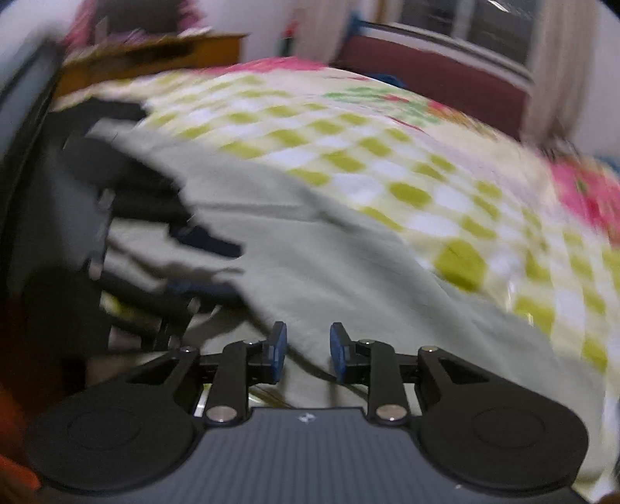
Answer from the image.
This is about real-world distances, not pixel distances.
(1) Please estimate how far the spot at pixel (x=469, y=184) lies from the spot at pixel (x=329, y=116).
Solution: roughly 327 mm
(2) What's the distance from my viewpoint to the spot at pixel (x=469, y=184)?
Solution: roughly 476 mm
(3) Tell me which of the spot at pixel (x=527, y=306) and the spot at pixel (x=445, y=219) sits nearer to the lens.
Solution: the spot at pixel (x=527, y=306)
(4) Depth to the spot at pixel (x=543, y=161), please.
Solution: roughly 725 mm
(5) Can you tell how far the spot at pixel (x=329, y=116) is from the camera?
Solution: roughly 573 mm
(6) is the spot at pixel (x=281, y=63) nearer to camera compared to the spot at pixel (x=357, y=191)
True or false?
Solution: false
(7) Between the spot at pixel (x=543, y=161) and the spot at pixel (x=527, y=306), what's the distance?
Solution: roughly 870 mm
